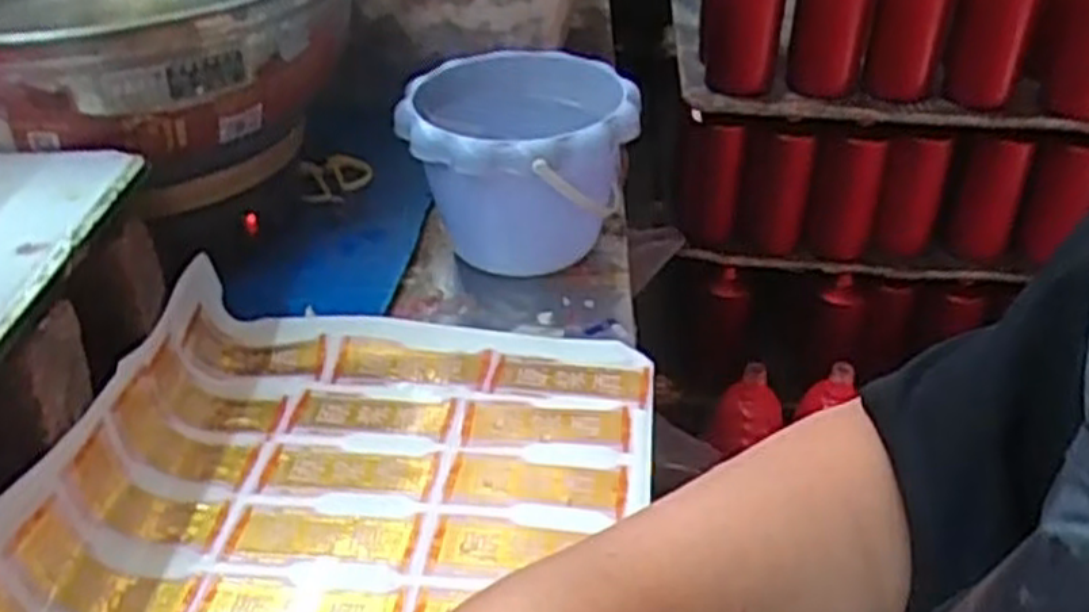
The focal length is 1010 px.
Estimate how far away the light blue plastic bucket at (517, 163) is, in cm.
69.0
